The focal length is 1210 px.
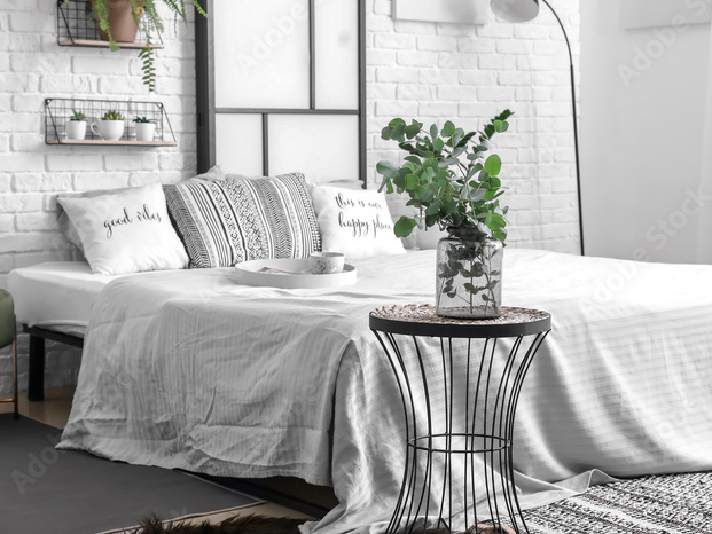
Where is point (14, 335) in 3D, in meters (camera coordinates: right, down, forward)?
(-1.14, 0.23, 4.07)

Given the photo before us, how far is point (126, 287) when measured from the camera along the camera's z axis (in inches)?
148

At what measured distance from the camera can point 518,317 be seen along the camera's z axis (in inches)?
99.3

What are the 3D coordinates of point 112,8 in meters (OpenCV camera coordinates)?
(-0.91, -0.97, 4.54)

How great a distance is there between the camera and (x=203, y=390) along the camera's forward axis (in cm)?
332

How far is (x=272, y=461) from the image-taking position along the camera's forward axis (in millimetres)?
3040

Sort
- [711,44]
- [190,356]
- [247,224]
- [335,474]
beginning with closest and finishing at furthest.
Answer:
[335,474]
[190,356]
[247,224]
[711,44]

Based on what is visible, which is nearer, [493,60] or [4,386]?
[4,386]

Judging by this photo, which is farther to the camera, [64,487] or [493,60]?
[493,60]

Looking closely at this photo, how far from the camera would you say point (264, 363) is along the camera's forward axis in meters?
3.11

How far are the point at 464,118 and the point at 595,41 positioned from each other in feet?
2.87

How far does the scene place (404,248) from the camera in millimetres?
5080

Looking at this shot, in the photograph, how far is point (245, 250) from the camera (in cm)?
445

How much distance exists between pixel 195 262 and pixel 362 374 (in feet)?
5.48

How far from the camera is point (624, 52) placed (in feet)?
19.3

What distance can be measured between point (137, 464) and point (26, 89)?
1.69 metres

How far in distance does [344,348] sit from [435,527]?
460mm

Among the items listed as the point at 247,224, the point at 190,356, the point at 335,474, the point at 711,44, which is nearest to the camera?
the point at 335,474

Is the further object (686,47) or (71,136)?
(686,47)

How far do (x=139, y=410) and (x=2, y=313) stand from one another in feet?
2.34

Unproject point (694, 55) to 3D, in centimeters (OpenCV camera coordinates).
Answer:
(157, -98, 556)

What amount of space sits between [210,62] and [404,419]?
237 centimetres

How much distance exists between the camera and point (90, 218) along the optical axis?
14.3 ft
